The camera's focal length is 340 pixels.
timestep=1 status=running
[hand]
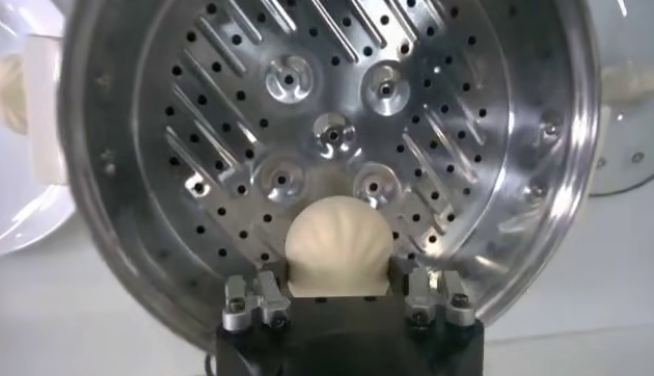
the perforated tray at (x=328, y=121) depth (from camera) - 0.256 meters
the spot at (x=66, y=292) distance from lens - 0.411 meters
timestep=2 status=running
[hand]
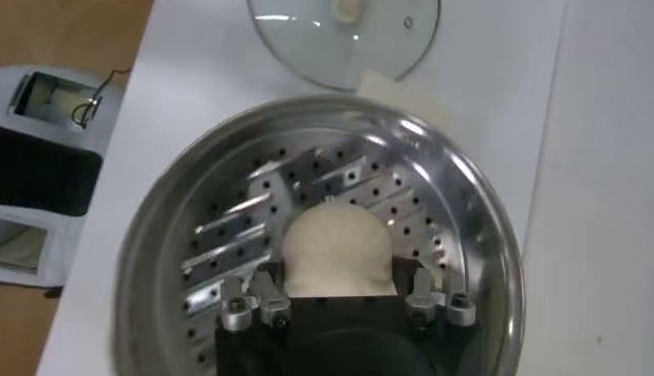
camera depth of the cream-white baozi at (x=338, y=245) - 0.214 meters
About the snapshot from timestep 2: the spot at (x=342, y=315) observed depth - 0.154 meters
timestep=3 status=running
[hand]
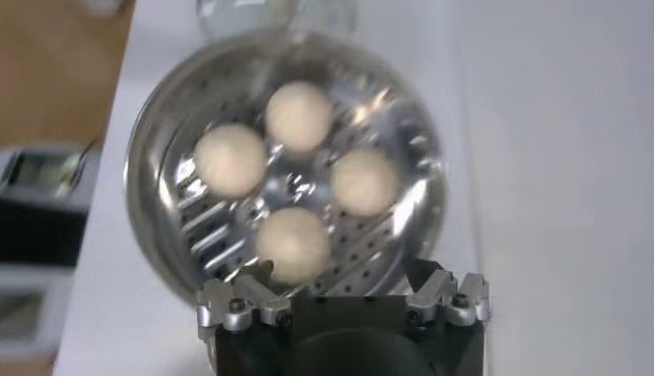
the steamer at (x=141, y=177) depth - 0.314 meters
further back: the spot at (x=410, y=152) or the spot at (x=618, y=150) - The spot at (x=618, y=150)
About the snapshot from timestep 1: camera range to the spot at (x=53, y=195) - 0.376 meters
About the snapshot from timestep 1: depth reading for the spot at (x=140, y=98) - 0.228 meters
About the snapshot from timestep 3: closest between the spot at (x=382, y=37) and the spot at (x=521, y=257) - The spot at (x=521, y=257)
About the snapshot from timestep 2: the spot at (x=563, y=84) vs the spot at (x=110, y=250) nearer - The spot at (x=110, y=250)
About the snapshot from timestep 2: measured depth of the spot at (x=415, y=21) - 0.496 meters
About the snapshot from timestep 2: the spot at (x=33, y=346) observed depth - 1.036 meters
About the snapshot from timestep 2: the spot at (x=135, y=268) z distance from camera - 0.236 meters
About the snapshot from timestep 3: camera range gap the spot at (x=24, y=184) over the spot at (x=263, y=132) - 0.624 meters
